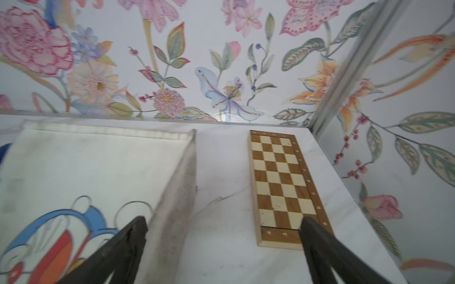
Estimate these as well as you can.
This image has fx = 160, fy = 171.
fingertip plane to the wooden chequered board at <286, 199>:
15 cm.
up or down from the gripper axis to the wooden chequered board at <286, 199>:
Down.
